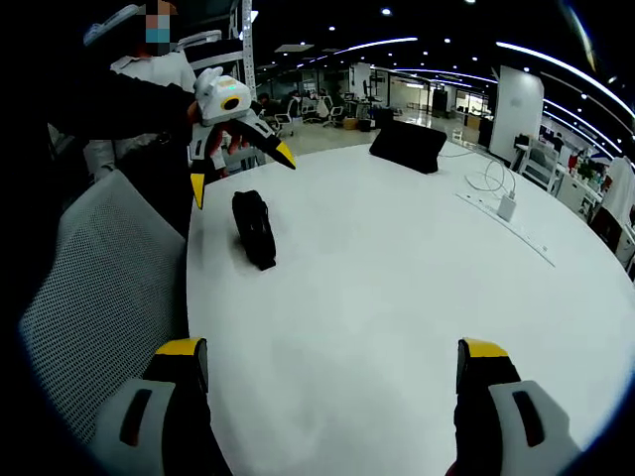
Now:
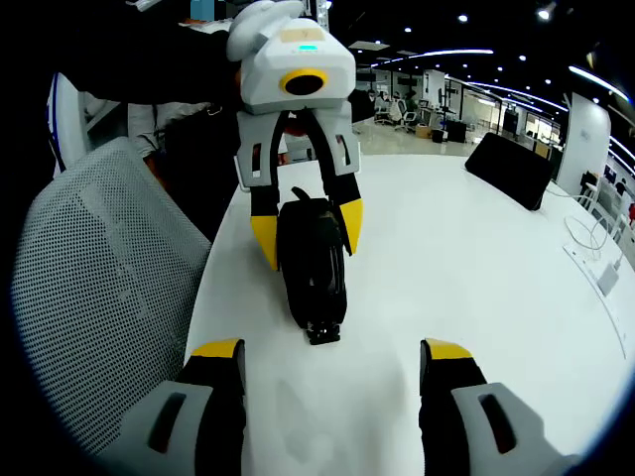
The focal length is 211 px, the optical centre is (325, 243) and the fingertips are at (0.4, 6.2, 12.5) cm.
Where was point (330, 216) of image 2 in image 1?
[256, 193]
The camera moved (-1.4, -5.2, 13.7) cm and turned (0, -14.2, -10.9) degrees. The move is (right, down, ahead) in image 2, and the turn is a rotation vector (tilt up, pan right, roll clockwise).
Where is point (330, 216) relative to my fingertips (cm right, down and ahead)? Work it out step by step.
Match in image 1: (256, 193)
Lens distortion: too large to triangulate
Estimated depth: about 14.1 cm
Right of the camera = (x - centre x) * depth / focal length = (330 - 325) * 14.1 / 211 = 0.3 cm
Down from the camera = (y - centre y) * depth / focal length = (216 - 243) * 14.1 / 211 = -1.8 cm
From the fingertips = (right, down, depth) - fingertips = (0.3, -1.8, 14.1) - (0.4, 6.2, 12.5) = (-0.1, -8.0, 1.6) cm
Between the fingers? no
